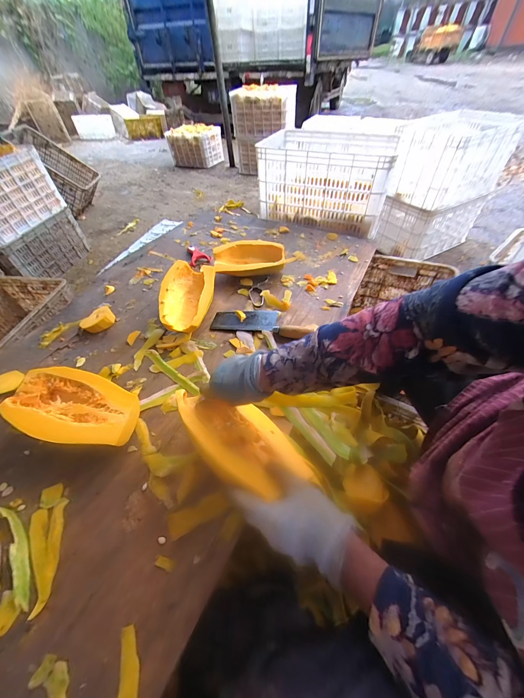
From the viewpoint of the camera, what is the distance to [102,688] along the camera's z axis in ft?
0.966

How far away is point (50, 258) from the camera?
4.924ft

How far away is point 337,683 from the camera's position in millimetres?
227

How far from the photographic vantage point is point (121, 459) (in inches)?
18.32

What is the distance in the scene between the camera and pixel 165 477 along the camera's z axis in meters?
0.440

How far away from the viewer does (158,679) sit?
0.981 feet

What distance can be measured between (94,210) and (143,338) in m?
2.269

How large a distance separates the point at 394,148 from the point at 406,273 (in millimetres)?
549

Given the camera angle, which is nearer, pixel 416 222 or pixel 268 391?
pixel 268 391

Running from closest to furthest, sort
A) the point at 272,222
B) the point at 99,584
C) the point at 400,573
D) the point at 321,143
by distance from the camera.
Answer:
1. the point at 400,573
2. the point at 99,584
3. the point at 272,222
4. the point at 321,143

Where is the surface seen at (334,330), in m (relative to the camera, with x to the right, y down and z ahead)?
(0.095, -0.025, 0.338)

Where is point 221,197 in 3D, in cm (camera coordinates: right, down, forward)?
(-35.5, -133.2, 226.5)

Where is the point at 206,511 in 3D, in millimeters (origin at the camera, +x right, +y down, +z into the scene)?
(-86, 255, 403)

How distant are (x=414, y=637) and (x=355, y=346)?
0.280 meters

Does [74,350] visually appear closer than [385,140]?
Yes

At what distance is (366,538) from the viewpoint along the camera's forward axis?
46.1 cm

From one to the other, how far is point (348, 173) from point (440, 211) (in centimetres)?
63.3

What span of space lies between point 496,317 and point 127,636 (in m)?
0.534

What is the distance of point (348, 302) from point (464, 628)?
0.618 m

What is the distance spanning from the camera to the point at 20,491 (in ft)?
1.441

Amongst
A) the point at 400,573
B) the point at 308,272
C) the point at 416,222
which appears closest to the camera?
the point at 400,573

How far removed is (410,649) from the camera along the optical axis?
233mm
